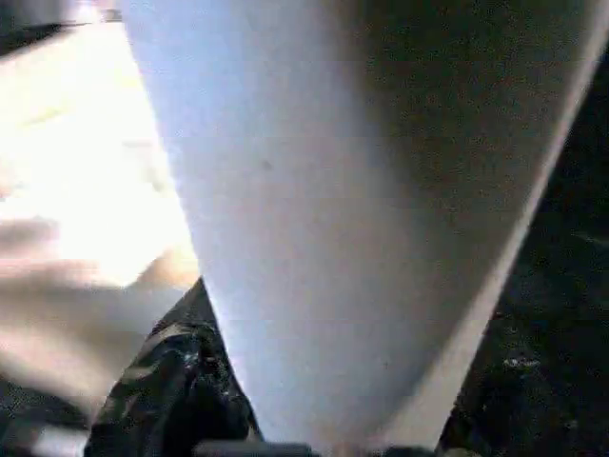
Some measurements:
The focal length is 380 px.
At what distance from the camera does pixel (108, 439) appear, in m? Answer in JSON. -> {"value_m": 0.055}
